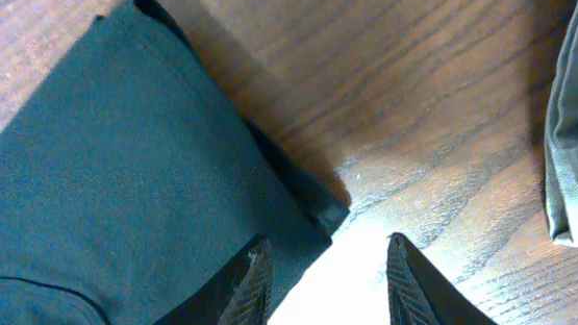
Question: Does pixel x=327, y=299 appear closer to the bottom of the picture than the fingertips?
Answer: yes

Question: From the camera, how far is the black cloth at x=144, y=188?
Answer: about 14.4 centimeters

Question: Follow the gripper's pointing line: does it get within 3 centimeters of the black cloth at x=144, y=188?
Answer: no

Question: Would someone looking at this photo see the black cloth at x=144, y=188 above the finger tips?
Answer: yes

